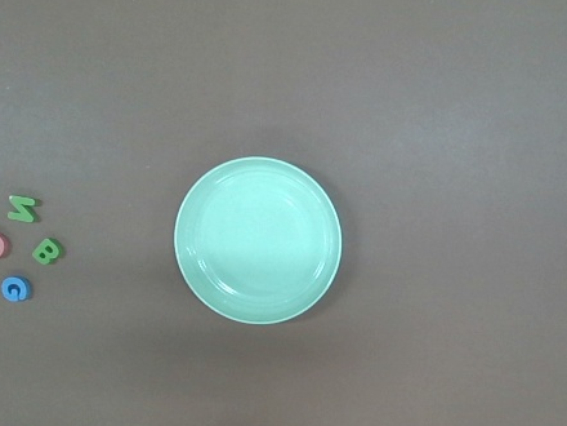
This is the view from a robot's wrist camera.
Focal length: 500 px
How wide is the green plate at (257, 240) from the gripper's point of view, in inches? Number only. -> 7.8
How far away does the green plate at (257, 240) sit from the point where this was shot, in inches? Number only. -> 24.1
